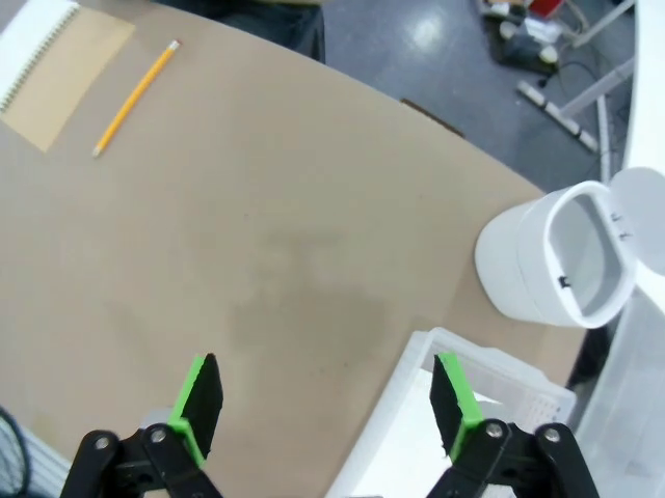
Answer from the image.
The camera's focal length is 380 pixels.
### The point at (505,471) and the point at (55,441): how much farther off is the second one?
10.5 inches

### whats closer to the camera the point at (610,221) or the point at (158,400)
The point at (610,221)

### Find the distance between the point at (309,302) and the camera.
15.7 inches

### How far does the camera sit from the point at (513,188)?
17.2 inches

### Tell me how far into the scene the point at (159,177) sits, measured from the camera.
15.2 inches

